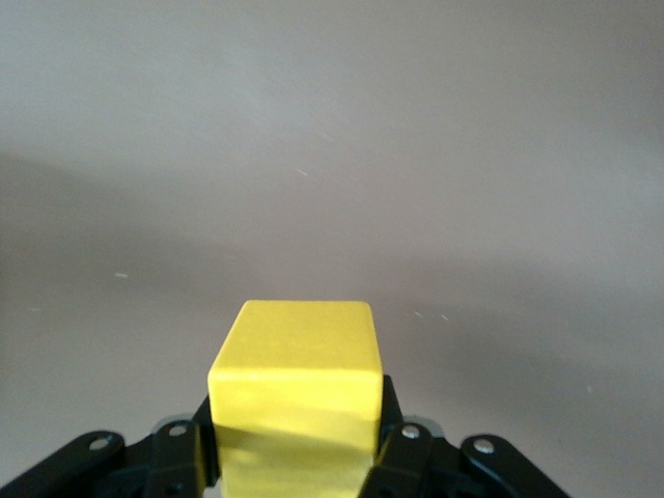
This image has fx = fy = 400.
Is the yellow block seen at <296, 379> more distant from the camera than 9 inches? Yes or no? no
What is the distance between the camera and the spot at <408, 265>? Tell me briefly. Roughly 12.7 inches from the viewpoint.
From this vantage point, how far off is the spot at <468, 75>? Tell me briefly. The spot at <468, 75> sits about 11.5 inches away.
